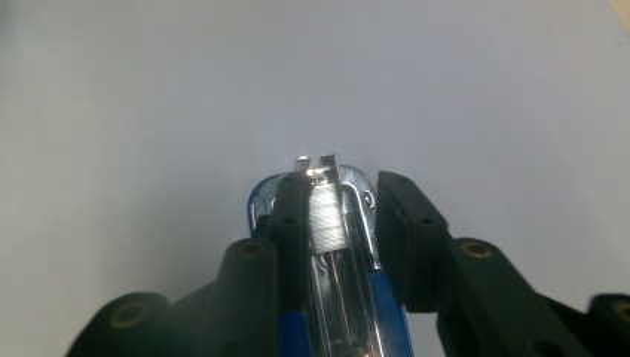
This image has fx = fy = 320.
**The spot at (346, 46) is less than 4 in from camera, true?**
Nope

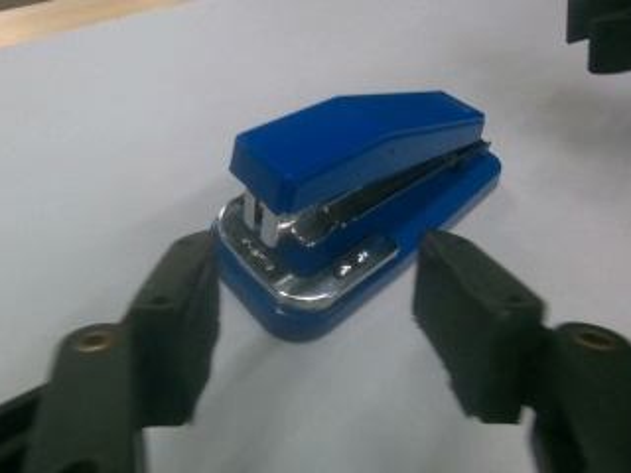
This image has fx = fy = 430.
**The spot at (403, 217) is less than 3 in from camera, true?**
Nope

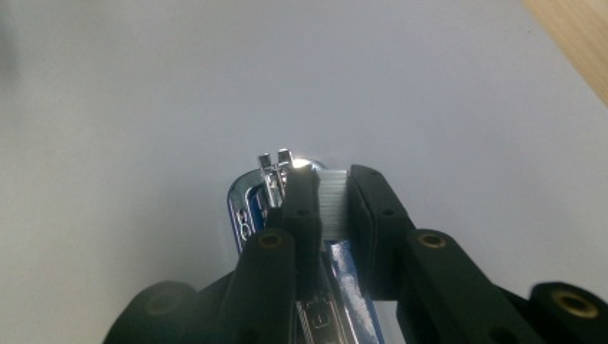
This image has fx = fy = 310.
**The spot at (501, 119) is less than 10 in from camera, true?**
Yep

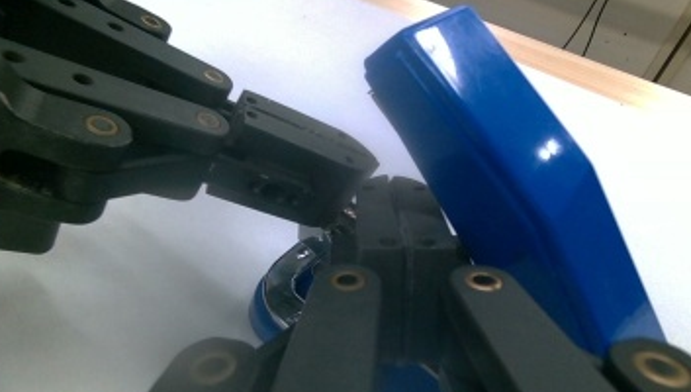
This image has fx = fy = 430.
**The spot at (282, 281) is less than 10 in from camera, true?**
Yep

